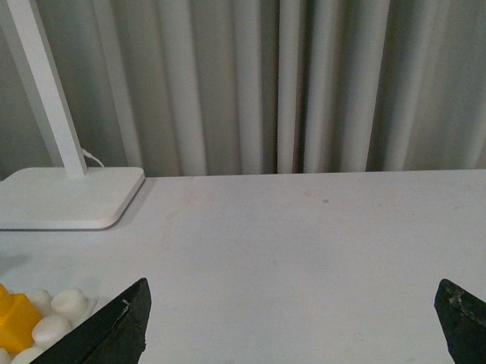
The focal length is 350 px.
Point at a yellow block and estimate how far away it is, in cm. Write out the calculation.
Pixel: (8, 318)
Endpoints: (9, 294), (9, 352)
Span in pixels = 352 - 294 = 58 px
True span ≈ 4.5 cm
Depth = focal length · true span / span in pixels = 350 · 4.5 / 58 = 27.2 cm
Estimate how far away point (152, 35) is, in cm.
51.0
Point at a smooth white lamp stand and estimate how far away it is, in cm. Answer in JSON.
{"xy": [71, 196], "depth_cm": 48.5}
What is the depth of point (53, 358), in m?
0.067
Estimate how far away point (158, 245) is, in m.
0.412
